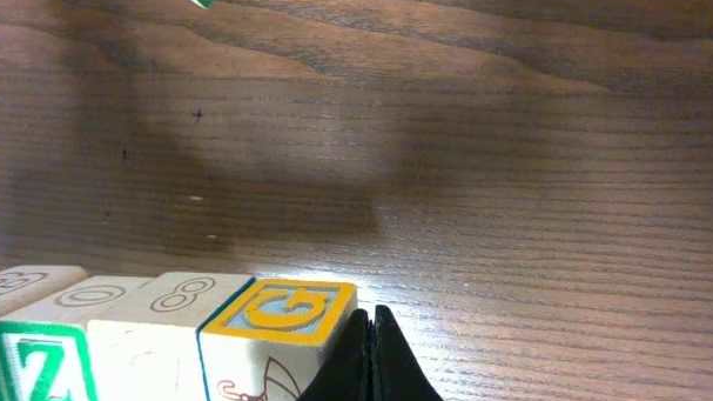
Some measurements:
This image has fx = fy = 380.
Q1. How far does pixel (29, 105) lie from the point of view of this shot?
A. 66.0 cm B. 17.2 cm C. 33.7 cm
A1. B. 17.2 cm

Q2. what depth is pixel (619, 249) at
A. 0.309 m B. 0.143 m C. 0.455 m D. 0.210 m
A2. B. 0.143 m

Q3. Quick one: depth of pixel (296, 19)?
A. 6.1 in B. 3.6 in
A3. A. 6.1 in

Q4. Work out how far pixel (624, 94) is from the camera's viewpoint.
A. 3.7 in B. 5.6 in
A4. B. 5.6 in

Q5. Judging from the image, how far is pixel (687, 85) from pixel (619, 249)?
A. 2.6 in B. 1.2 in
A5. A. 2.6 in

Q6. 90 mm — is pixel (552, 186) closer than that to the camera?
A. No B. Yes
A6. A. No

